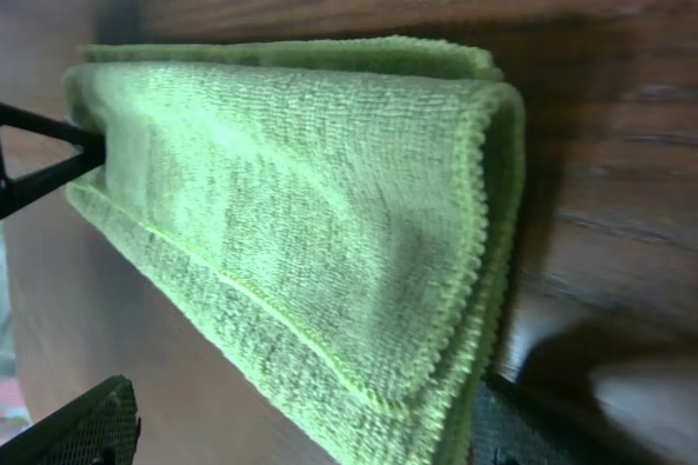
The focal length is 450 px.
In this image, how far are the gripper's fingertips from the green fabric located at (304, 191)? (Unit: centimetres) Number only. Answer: 6.3
